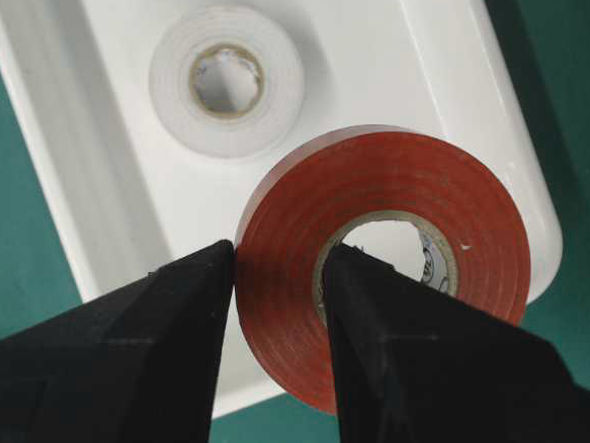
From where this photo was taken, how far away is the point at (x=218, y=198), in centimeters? 33.6 centimeters
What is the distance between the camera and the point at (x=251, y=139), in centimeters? 31.7 centimeters
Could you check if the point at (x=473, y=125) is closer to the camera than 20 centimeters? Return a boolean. False
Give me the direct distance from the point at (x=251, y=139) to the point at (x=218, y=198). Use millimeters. 38 millimeters
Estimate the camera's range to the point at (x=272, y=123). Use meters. 0.318 meters
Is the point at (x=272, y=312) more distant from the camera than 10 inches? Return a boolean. False
